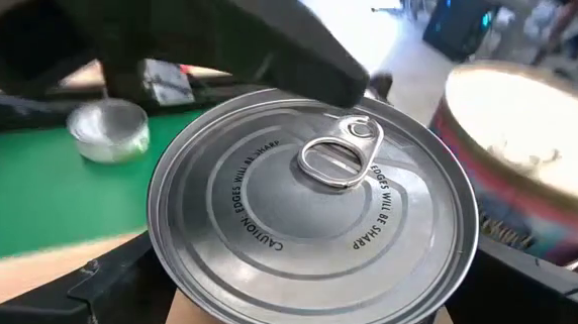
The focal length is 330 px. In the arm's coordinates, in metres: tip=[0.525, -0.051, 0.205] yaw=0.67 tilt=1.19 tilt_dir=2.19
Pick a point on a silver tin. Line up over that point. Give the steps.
Silver tin: pixel (109, 121)
Spot straight below the gripper: (312, 238)
Offset right in the picture ≈ -0.211 m
Offset up in the picture ≈ 0.289 m
Picture right, in the arm's axes = (cos(yaw), sin(yaw)) = (cos(0.67), sin(0.67)) = (0.784, 0.621)
Picture up, in the arm's axes = (-sin(yaw), cos(yaw)) = (-0.621, 0.784)
Move = offset right · picture right + offset up · picture up = -0.211 · (0.784, 0.621) + 0.289 · (-0.621, 0.784) = (-0.345, 0.096) m
New position = tip + move = (0.525, -0.051) + (-0.345, 0.096) = (0.180, 0.045) m
Length of the move = √((-0.345)² + 0.096²) = 0.358 m
Lined up to begin with (within 0.02 m)? 0.358 ≥ 0.02, so no
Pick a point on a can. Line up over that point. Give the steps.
Can: pixel (313, 217)
Spot straight below the gripper: (312, 238)
Offset right in the picture ≈ -0.006 m
Offset up in the picture ≈ -0.013 m (measured parallel to the ground, though from here the point appears above the landing spot)
Picture right, in the arm's axes = (cos(yaw), sin(yaw)) = (cos(0.67), sin(0.67)) = (0.784, 0.621)
Picture up, in the arm's axes = (-sin(yaw), cos(yaw)) = (-0.621, 0.784)
Move = offset right · picture right + offset up · picture up = -0.006 · (0.784, 0.621) + (-0.013) · (-0.621, 0.784) = (0.003, -0.014) m
New position = tip + move = (0.525, -0.051) + (0.003, -0.014) = (0.528, -0.065) m
Length of the move = √(0.003² + (-0.014)²) = 0.014 m
Lined up to begin with (within 0.02 m)? 0.014 < 0.02, so yes
